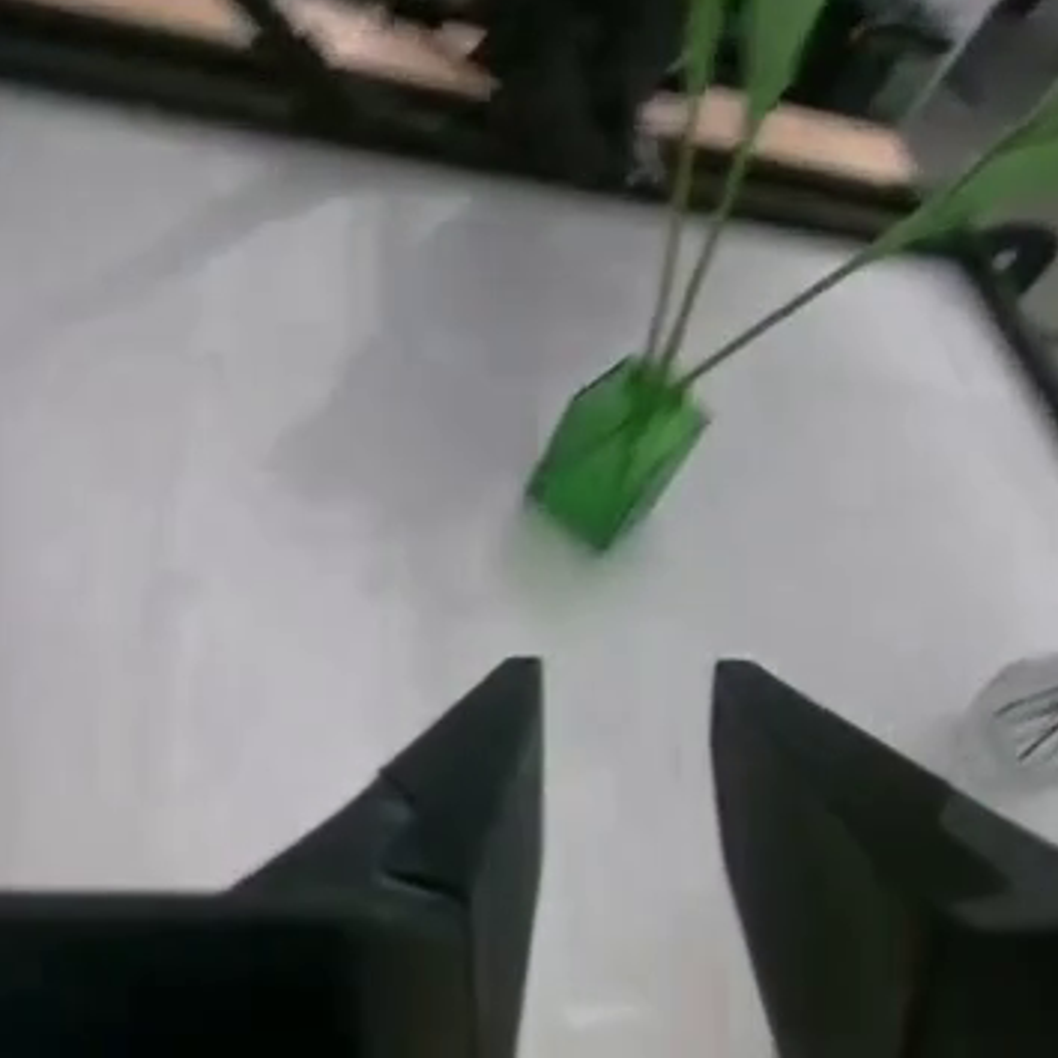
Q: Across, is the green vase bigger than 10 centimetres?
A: no
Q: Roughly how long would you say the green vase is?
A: ~8.9 centimetres
